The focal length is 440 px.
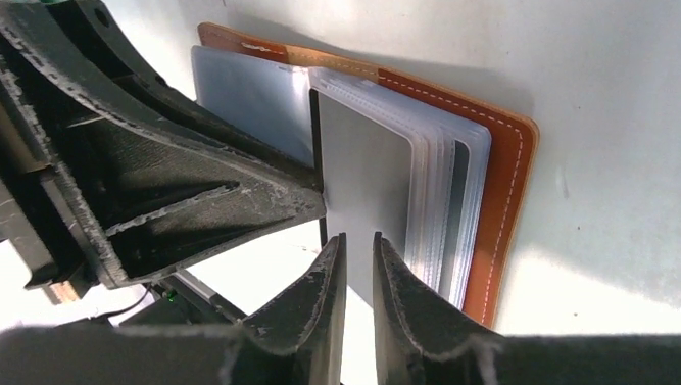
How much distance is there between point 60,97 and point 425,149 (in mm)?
121

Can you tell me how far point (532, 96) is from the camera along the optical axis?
0.113 meters

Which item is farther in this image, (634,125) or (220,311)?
(220,311)

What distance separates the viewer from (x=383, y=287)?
0.327 feet

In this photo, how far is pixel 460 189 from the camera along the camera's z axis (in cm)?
12.8

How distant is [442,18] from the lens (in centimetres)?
12.2

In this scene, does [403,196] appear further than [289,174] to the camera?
No

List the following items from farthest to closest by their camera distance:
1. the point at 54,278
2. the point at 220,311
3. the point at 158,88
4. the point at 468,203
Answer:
the point at 220,311
the point at 158,88
the point at 54,278
the point at 468,203

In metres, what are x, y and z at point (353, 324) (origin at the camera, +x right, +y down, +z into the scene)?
(0.007, 0.072, 0.239)

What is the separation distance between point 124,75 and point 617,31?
0.166m

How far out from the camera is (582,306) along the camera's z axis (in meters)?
0.129

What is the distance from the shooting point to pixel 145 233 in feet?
0.577

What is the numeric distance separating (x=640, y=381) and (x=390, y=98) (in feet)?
0.386

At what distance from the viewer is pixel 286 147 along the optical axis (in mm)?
186

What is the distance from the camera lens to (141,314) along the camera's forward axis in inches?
17.76

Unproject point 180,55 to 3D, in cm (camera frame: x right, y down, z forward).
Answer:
(-8.8, -7.6, 24.8)

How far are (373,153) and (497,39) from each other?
2.03 inches

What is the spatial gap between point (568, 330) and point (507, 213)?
4.4 cm

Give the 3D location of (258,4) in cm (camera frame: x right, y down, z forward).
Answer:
(-3.3, -7.6, 17.9)

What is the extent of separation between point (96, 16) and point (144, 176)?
0.067 m

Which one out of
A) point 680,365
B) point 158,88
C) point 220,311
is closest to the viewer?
point 680,365

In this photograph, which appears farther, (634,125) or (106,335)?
(634,125)

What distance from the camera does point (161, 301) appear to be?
46.4cm
